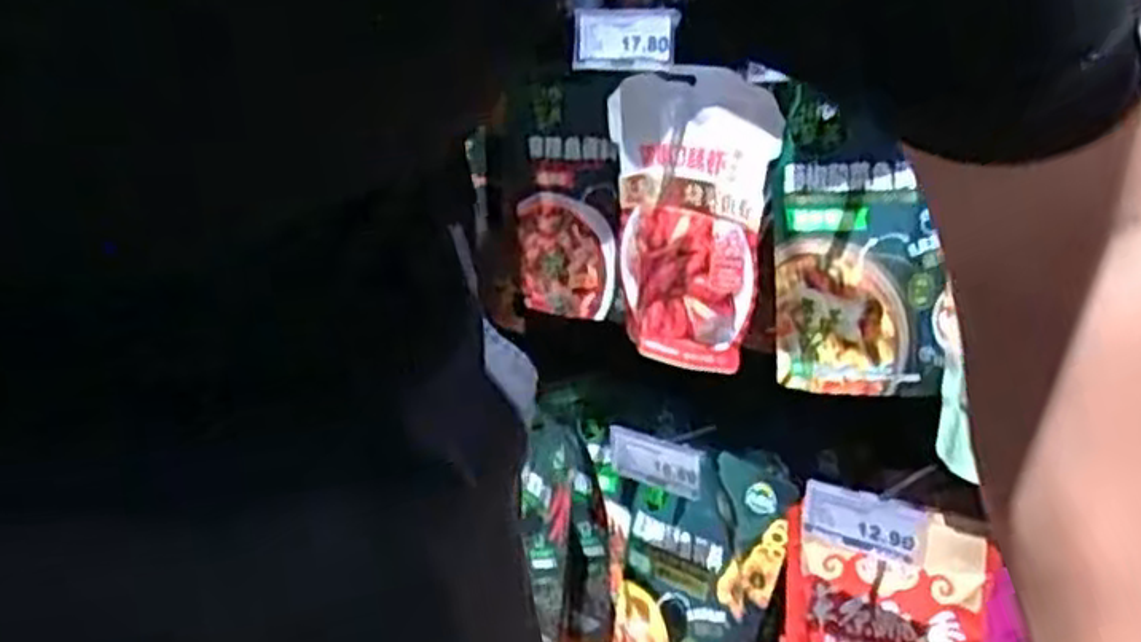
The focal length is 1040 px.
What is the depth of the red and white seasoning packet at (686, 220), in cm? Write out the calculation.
Edges: (700, 67), (700, 372)
True span ~ 27.4 cm
Span in pixels = 372 - 67 = 305 px
Depth = focal length * true span / span in pixels = 1040 * 27.4 / 305 = 93.4 cm
